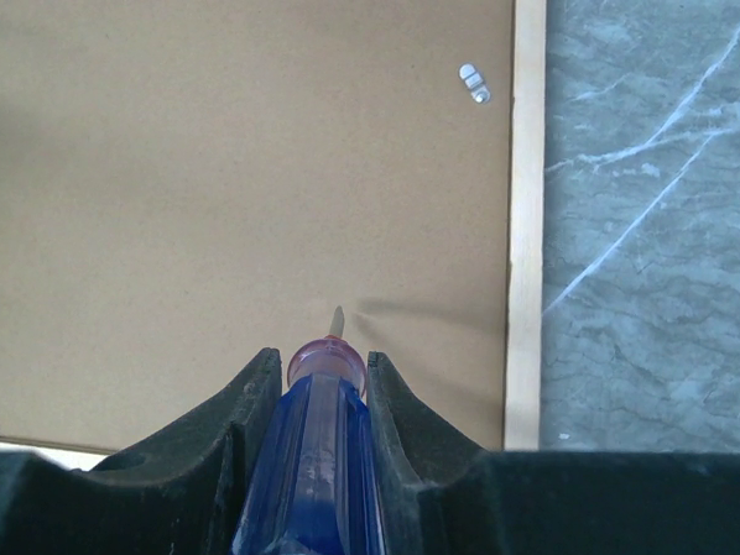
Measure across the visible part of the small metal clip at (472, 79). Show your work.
Real size ≈ 2.5 cm
Endpoints: (463, 64), (487, 102)
Size in the image = √((487 − 463)² + (102 − 64)²) = 45 px
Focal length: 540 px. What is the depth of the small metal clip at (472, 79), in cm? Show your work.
Depth = focal length × real size ÷ size in the image = 540 × 2.5 ÷ 45 = 30.0 cm
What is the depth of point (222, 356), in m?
0.293
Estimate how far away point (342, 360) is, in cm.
14.6
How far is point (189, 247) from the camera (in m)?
0.299
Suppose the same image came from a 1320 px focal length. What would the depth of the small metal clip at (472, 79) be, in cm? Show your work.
Depth = focal length × real size ÷ size in the image = 1320 × 2.5 ÷ 45 = 73.3 cm
